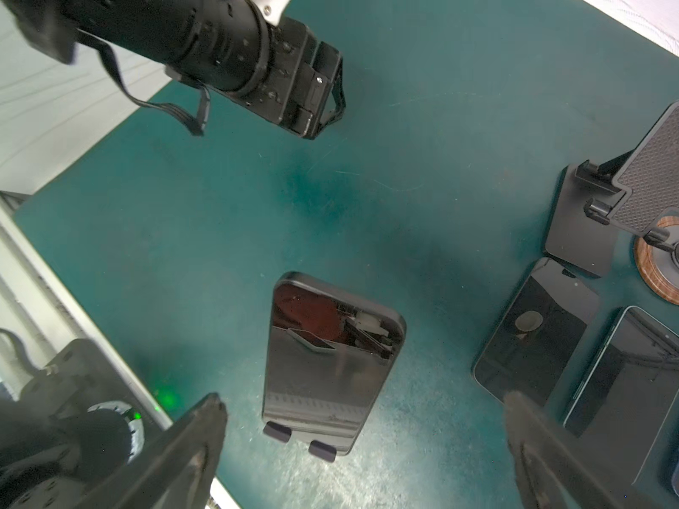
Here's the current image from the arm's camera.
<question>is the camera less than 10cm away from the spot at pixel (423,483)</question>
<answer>no</answer>
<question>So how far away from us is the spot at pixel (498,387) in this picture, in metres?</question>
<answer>I'd say 0.273m.</answer>
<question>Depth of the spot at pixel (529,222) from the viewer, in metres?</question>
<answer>It's about 0.309m away.</answer>
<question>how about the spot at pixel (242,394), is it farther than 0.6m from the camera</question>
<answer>no</answer>
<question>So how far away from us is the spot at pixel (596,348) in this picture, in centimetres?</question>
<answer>27.2cm from the camera.</answer>
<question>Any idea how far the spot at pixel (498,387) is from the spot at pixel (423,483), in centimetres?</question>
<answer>Roughly 11.0cm.</answer>
